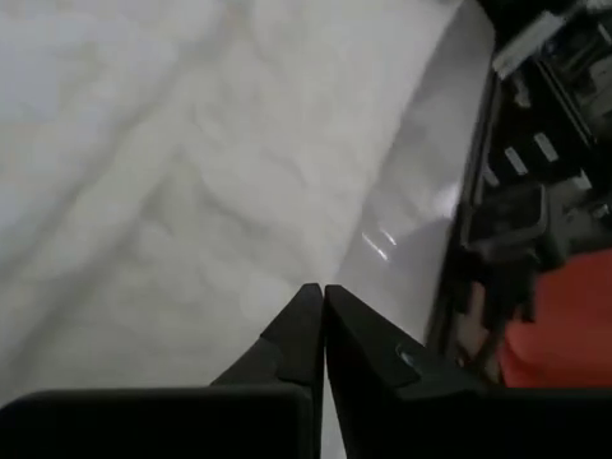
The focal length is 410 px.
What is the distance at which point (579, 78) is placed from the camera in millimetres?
567

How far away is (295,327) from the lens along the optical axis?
7.9 cm

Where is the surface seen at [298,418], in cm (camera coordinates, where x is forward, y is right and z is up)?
(3.5, -0.1, -1.6)

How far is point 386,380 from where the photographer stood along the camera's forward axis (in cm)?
6.0

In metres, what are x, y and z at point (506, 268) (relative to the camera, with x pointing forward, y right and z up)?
(0.216, 0.102, -0.020)

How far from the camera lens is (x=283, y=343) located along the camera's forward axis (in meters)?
0.071

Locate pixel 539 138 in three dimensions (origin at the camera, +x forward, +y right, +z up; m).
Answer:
(0.622, 0.342, 0.134)

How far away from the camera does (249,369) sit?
0.063 m

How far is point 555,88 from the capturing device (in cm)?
57.3

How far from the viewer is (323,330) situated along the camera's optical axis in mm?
82

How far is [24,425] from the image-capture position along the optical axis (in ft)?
0.112

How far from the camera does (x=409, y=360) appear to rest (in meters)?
0.066
